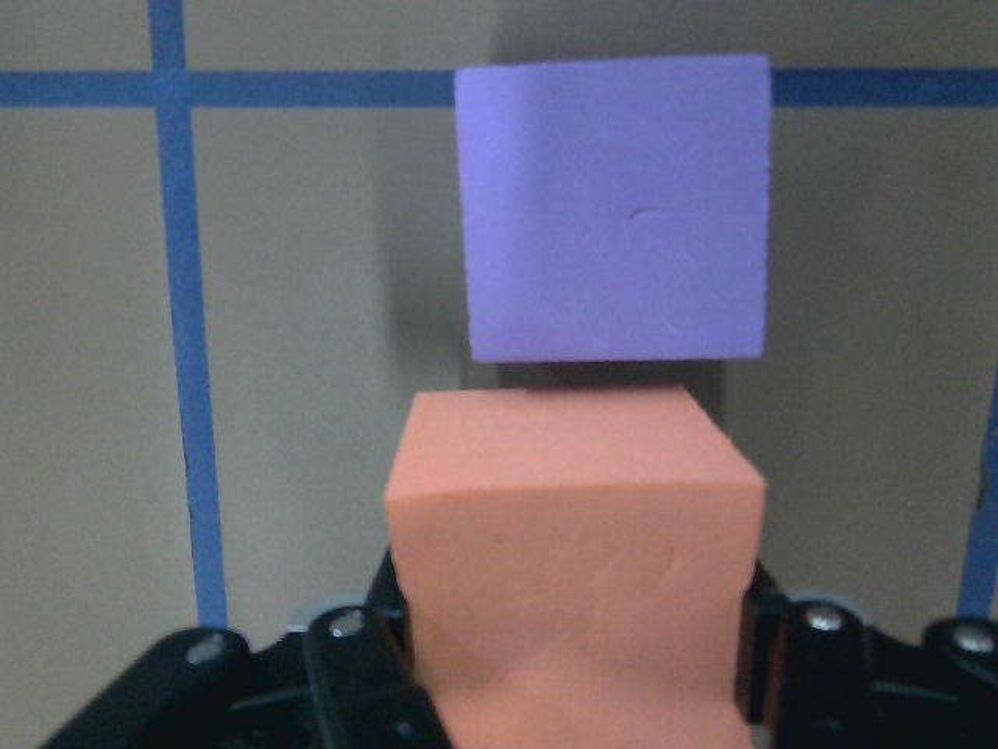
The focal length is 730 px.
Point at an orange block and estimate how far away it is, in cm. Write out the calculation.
Position in the image: (573, 529)
Endpoints: (396, 567), (752, 567)
Size in pixels = 752 - 396 = 356 px
Physical size ≈ 5.9 cm
Distance = focal length * physical size / size in pixels = 730 * 5.9 / 356 = 12.1 cm
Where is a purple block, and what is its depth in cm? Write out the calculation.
Position in the image: (615, 178)
Endpoints: (464, 215), (768, 205)
Size in pixels = sqrt((768 - 464)^2 + (215 - 205)^2) = 304 px
Physical size ≈ 5.8 cm
Distance = focal length * physical size / size in pixels = 730 * 5.8 / 304 = 13.9 cm
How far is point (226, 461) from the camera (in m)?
0.22
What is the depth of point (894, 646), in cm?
10.1
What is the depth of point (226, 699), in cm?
9.3
